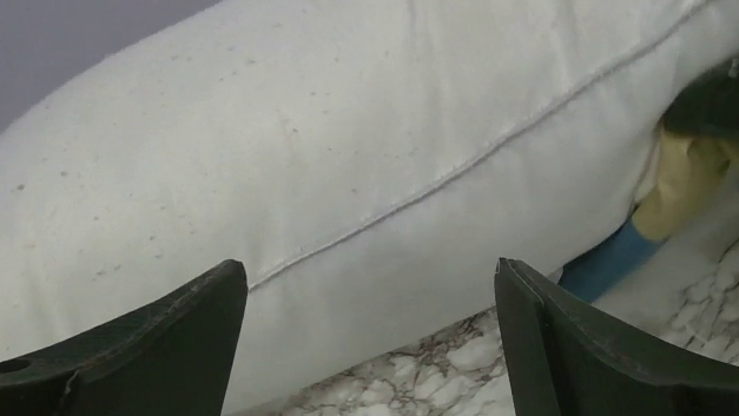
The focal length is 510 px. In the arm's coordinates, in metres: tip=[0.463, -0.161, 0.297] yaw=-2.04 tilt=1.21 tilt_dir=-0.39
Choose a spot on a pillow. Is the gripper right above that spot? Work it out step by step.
Pillow: pixel (374, 130)
Spot straight below the gripper: (426, 314)
Offset right in the image: about -0.007 m
Offset up in the image: about 0.061 m
Image right, in the arm's axes = (cos(yaw), sin(yaw)) = (cos(-2.04), sin(-2.04)) = (-0.452, -0.892)
Image up, in the arm's axes = (-sin(yaw), cos(yaw)) = (0.892, -0.452)
Move = offset right * image right + offset up * image up = -0.007 * (-0.452, -0.892) + 0.061 * (0.892, -0.452) = (0.058, -0.021) m
Goal = tip + move = (0.463, -0.161) + (0.058, -0.021) = (0.521, -0.182) m
Length of the move = sqrt(0.058^2 + (-0.021)^2) = 0.062 m
Lined up (within 0.02 m)? 0.062 >= 0.02, so no
